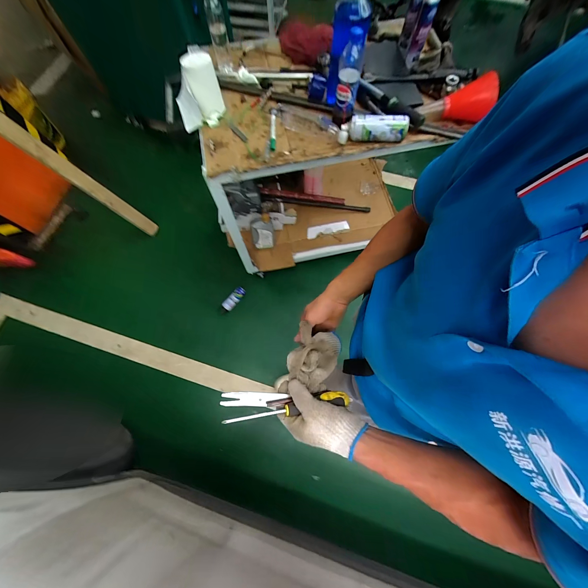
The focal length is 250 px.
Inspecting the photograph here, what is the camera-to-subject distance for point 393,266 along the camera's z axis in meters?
0.46

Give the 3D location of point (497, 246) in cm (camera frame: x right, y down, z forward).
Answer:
(15.2, -3.5, 19.0)

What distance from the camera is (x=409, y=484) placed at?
334 mm

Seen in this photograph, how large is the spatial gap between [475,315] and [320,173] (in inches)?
54.77

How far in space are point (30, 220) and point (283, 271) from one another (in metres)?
1.44

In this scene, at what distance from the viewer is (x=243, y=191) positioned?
117.6cm

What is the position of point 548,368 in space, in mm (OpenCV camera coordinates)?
(149, 44, 149)

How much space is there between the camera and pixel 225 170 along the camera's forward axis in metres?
0.74

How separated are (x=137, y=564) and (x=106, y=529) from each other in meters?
0.11

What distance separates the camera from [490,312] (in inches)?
7.49

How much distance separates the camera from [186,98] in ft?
2.45

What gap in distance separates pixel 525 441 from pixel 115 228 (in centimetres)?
210.1

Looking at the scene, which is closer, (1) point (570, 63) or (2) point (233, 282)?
(1) point (570, 63)

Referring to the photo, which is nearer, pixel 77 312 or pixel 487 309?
pixel 487 309

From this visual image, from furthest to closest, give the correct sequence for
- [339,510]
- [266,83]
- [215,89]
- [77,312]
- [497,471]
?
[77,312] > [339,510] > [266,83] > [215,89] > [497,471]

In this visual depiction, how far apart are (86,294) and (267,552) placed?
1.77 meters

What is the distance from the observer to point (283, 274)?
1468 mm

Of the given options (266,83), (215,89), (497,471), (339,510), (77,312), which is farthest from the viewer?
(77,312)

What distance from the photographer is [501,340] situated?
184 millimetres

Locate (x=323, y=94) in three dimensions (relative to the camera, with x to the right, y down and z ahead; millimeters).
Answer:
(95, -633, 807)

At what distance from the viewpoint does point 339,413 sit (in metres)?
0.38

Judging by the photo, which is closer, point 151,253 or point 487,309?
point 487,309

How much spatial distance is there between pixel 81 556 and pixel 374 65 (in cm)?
145.9
